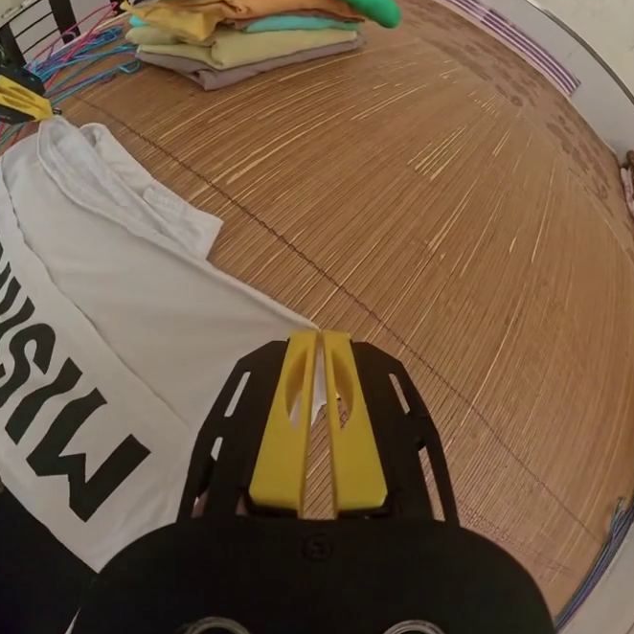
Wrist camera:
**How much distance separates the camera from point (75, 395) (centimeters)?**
15.5 cm

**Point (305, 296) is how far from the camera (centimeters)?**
23.9 cm

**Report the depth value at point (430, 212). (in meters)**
0.293 m

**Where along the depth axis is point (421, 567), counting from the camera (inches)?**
1.4 in

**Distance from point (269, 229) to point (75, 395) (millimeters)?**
226 mm

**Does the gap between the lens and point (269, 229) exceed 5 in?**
yep

